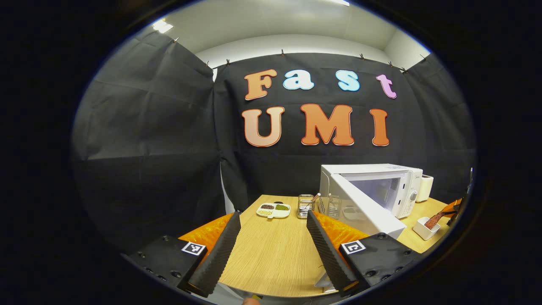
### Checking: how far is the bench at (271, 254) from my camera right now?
Roughly 323 millimeters.

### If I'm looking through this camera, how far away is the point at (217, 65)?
Roughly 1061 millimeters.

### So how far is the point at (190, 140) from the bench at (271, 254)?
Roughly 837 millimeters.

